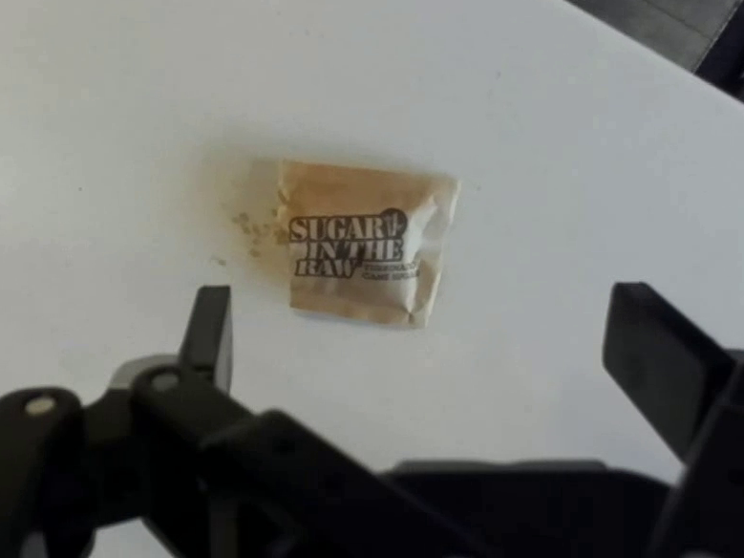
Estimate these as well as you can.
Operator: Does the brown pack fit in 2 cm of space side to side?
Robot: no
